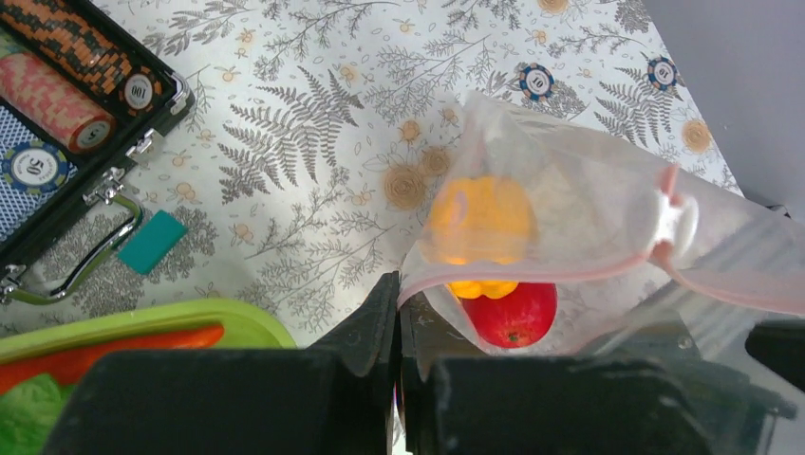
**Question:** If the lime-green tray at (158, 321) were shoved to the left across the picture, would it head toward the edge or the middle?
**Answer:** the edge

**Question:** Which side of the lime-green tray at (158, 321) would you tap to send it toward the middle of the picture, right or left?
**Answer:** left

